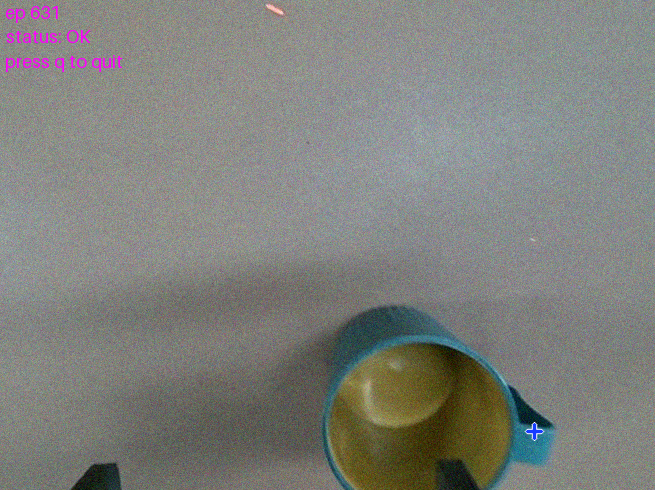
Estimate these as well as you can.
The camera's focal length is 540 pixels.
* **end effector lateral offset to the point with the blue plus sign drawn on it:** right: 4.2 inches
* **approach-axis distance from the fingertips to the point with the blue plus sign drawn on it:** 2.5 inches
